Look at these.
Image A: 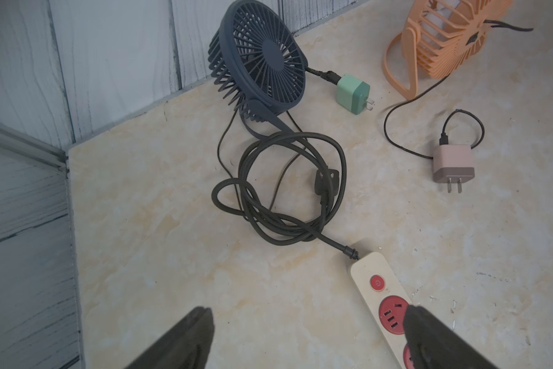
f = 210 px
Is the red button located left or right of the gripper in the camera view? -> right
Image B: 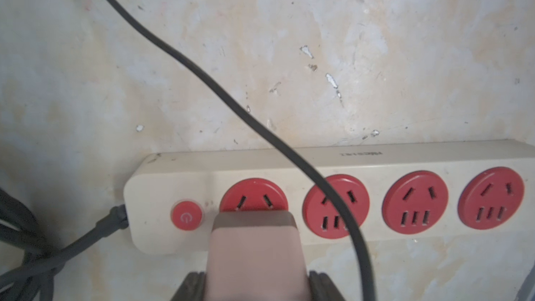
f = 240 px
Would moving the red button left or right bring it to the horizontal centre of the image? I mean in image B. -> right
